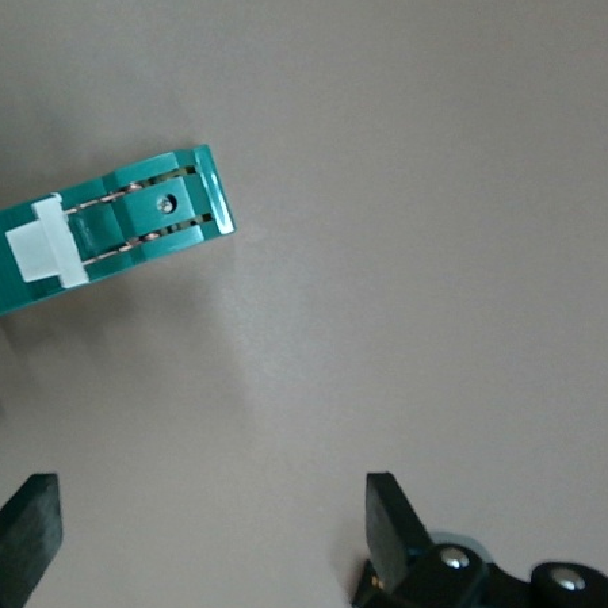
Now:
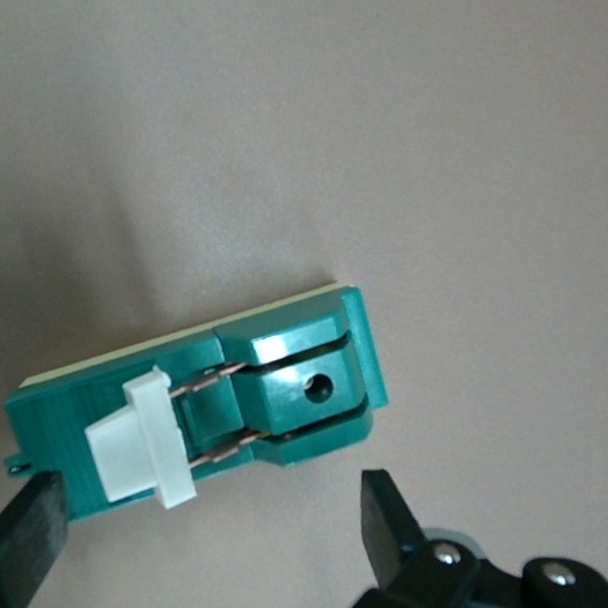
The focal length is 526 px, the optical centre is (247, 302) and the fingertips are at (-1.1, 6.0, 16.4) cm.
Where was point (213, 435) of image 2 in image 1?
[102, 246]
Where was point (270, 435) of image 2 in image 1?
[136, 238]
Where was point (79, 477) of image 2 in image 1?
[9, 277]
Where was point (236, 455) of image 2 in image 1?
[117, 258]
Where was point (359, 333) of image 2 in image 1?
[209, 178]
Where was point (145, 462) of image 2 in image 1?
[50, 257]
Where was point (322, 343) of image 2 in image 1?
[168, 171]
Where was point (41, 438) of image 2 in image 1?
out of view
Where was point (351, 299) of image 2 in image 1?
[201, 152]
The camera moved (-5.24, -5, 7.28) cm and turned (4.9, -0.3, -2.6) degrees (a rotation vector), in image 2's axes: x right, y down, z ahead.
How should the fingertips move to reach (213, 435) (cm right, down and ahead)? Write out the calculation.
In image 1: (102, 246)
Lens distortion: small
Without the rotation = (102, 246) rotated by (-4.9, 0.3, 2.6) degrees = (107, 285)
Disparity in y = 285 - 435 = -150 px
Pixels from centre = 285 - 302 = -17 px
Depth = (focal length * move down - pixels from centre * move ahead) / disparity = (526 * (-5) - (-17) * 7.28) / (-150) = (-2630 - (-123.76)) / (-150) = -2506.24 / (-150) = 16.7 cm
Right of the camera = (x - centre x) * depth / focal length = (213 - 247) * 16.7 / 526 = -1.1 cm
Down from the camera = (y - centre y) * depth / focal length = (435 - 302) * 16.7 / 526 = 4.2 cm
From the fingertips = (right, down, depth) - fingertips = (-1.1, 4.2, 16.7) - (-1.1, 6.0, 16.4) = (0.0, -1.8, 0.3) cm
Would closing now pinch that exact spot? maybe
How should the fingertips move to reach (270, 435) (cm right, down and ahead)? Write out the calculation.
In image 1: (136, 238)
Lens distortion: small
Without the rotation = (136, 238) rotated by (-4.9, 0.3, 2.6) degrees = (142, 278)
Disparity in y = 278 - 435 = -157 px
Pixels from centre = 278 - 302 = -24 px
Depth = (focal length * move down - pixels from centre * move ahead) / disparity = (526 * (-5) - (-24) * 7.28) / (-157) = (-2630 - (-174.72)) / (-157) = -2455.28 / (-157) = 15.6 cm
Right of the camera = (x - centre x) * depth / focal length = (270 - 247) * 15.6 / 526 = 0.7 cm
Down from the camera = (y - centre y) * depth / focal length = (435 - 302) * 15.6 / 526 = 3.9 cm
From the fingertips = (right, down, depth) - fingertips = (0.7, 3.9, 15.6) - (-1.1, 6.0, 16.4) = (1.8, -2.1, -0.8) cm
Would closing now pinch that exact spot? no
